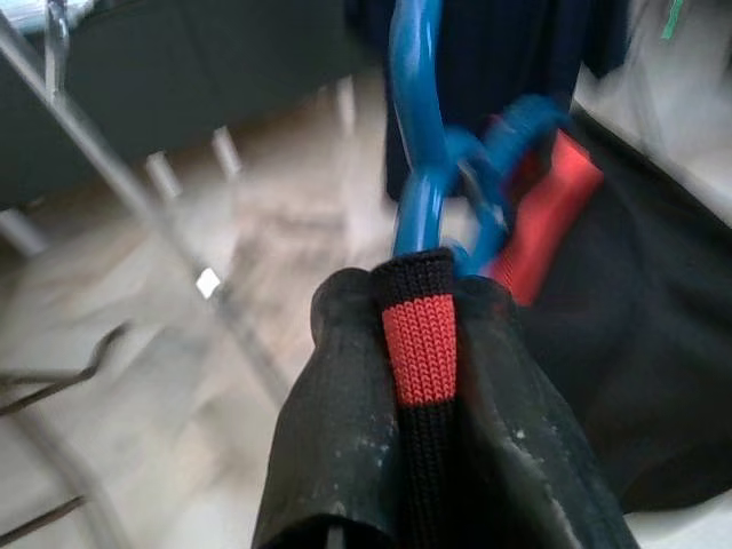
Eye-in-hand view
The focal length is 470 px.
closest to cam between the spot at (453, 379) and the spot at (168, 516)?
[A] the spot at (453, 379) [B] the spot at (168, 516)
A
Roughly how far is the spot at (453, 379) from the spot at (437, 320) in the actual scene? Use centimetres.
0.9 cm
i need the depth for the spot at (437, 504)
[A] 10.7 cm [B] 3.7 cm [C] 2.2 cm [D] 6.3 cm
D
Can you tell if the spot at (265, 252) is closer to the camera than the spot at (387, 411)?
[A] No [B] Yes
A
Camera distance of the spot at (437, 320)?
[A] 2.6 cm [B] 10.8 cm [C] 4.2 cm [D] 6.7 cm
D
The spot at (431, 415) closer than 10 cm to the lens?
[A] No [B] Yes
B
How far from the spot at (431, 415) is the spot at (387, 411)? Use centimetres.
0.7 cm
